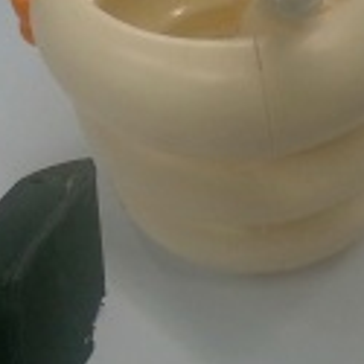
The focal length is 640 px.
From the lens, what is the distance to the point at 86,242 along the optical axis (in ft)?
0.310

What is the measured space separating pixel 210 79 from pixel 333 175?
1.76 inches

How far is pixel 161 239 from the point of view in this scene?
202 mm

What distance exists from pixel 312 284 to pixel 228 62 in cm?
9.6

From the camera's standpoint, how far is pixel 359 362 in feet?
0.606

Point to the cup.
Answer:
[252,76]

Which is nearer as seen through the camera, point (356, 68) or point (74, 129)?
point (356, 68)

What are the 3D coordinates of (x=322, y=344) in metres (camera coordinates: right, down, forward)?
(0.043, 0.050, 0.190)

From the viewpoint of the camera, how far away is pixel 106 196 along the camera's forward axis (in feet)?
0.758

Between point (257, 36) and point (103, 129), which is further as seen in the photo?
point (103, 129)

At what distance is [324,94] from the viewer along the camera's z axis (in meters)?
0.133

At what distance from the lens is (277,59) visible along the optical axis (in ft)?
0.422

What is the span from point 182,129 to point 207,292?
0.082 meters

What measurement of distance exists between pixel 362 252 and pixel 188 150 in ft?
0.289

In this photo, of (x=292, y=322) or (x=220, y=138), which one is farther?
(x=292, y=322)

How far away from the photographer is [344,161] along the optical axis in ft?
0.502

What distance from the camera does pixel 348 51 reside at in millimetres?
131

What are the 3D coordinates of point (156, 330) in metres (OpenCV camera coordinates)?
(-0.008, 0.047, 0.201)
